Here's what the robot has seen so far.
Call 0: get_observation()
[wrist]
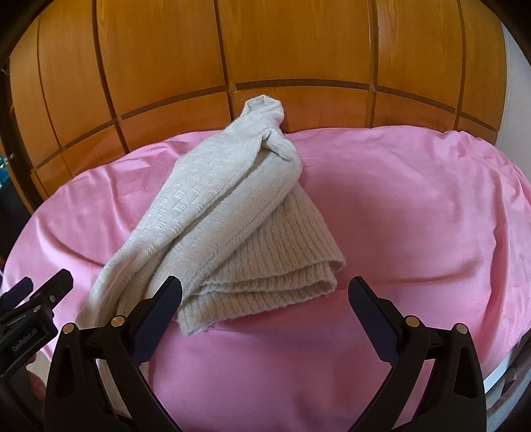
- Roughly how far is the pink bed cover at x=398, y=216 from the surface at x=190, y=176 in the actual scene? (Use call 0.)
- 0.322 metres
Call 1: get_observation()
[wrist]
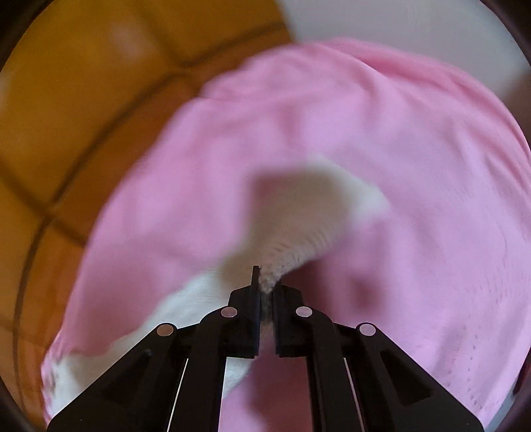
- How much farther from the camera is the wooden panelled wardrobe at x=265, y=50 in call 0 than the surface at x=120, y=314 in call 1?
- 0.167 metres
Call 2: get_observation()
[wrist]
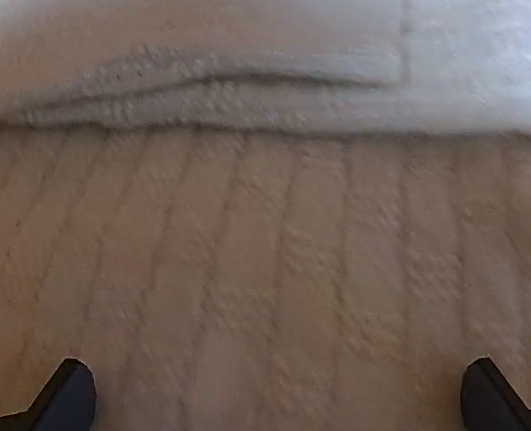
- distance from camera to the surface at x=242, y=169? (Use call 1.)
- 0.203 metres
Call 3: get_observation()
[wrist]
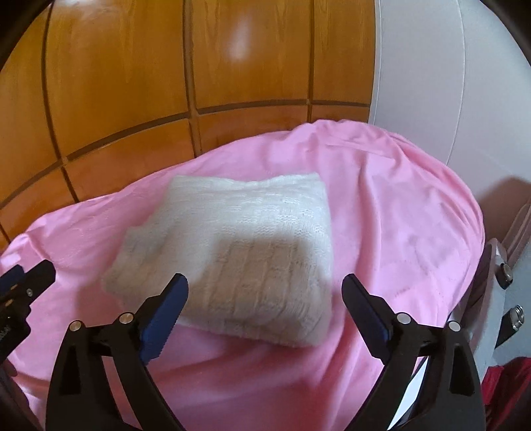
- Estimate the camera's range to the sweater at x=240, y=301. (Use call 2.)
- 0.127 metres
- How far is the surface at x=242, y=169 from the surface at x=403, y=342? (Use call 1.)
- 0.205 metres
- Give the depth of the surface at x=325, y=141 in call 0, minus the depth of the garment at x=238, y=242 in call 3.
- 0.237 metres
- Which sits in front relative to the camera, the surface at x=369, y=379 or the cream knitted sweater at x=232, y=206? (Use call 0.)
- the surface at x=369, y=379
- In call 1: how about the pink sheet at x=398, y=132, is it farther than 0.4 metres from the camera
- no
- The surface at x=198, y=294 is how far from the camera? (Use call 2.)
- 0.129 metres
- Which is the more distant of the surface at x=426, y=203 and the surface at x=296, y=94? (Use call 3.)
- the surface at x=296, y=94
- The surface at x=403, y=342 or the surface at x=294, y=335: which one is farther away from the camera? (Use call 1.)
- the surface at x=403, y=342
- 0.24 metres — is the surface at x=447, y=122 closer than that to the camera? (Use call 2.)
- yes
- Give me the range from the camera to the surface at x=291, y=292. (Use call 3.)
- 0.149 metres
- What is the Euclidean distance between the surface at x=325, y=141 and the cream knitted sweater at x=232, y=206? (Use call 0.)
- 0.290 metres
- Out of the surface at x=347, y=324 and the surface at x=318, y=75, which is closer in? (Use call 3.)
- the surface at x=347, y=324
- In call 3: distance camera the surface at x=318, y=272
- 0.167 metres
